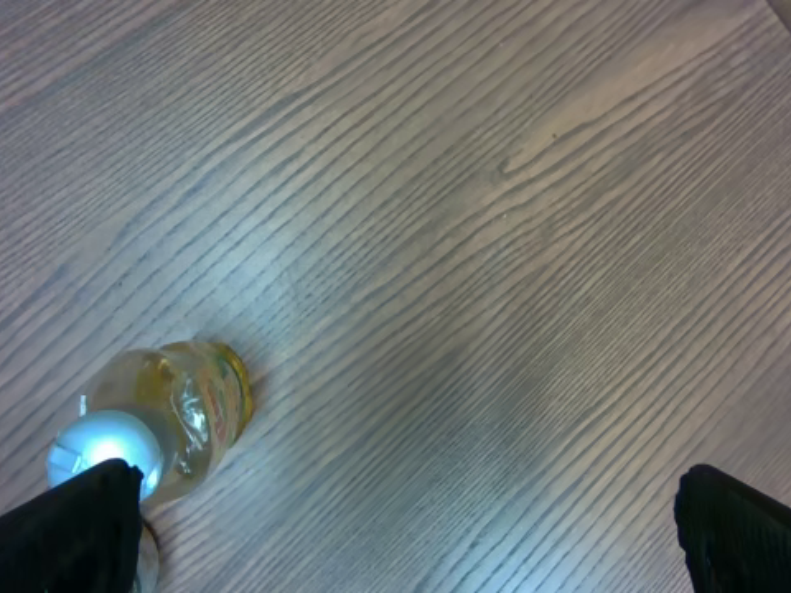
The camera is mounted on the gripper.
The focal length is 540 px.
Looking at the image, how far left or right of the fingertips is the bottle near (165, 402)? Report lengths in cm. -> 9.1 cm to the left
How far forward of the tool tip is the bottle near (165, 402), along the tool axis? Report lengths in cm. -> 8.3 cm
